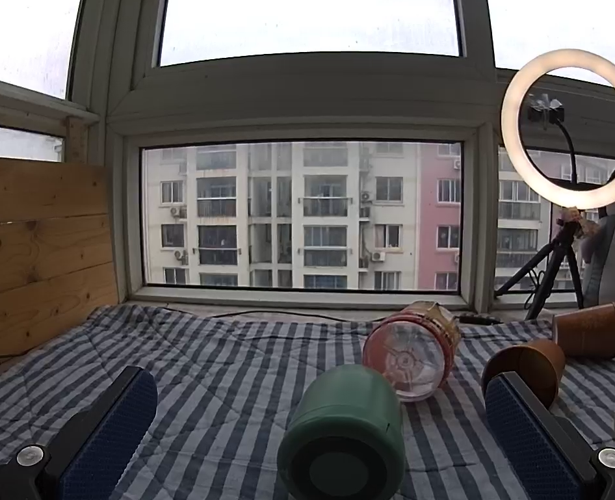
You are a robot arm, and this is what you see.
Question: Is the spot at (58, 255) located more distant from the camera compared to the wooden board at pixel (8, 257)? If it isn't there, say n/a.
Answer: Yes

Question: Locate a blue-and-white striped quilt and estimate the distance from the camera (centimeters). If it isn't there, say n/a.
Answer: (203, 433), 29.7 cm

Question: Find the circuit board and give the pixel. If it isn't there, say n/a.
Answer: n/a

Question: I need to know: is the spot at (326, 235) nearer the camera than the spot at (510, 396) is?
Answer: No

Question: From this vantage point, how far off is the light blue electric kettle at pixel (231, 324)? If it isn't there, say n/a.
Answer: n/a

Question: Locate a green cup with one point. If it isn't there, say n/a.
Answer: (343, 439)

